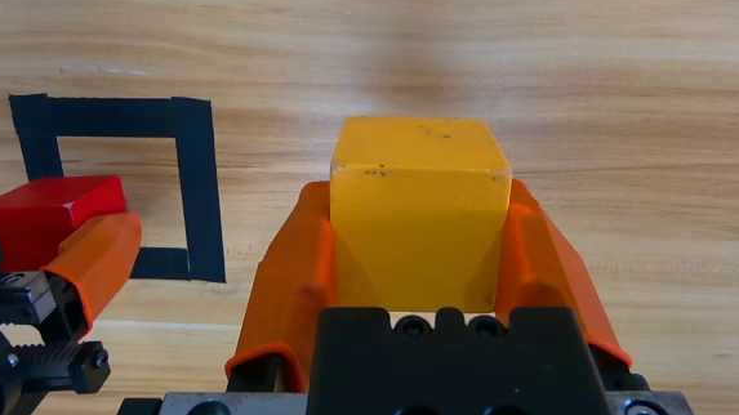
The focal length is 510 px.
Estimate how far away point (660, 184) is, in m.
0.256
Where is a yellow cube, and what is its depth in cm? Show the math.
Position in the image: (419, 197)
Opposite edges: (331, 211), (505, 216)
Apparent size = sqrt((505 - 331)^2 + (216 - 211)^2) = 174 px
True size ≈ 4.0 cm
Distance from the camera = focal length * true size / apparent size = 510 * 4.0 / 174 = 11.7 cm
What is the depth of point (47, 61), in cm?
24.4
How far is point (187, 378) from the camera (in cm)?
30.1
